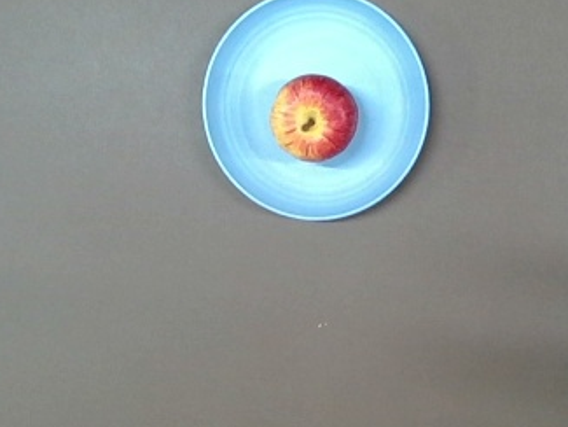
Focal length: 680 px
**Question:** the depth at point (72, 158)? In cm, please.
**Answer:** 66.9

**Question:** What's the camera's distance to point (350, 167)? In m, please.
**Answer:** 0.613

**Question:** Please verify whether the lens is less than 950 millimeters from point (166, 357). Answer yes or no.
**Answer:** yes

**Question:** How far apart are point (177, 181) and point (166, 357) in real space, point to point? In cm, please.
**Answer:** 17.1

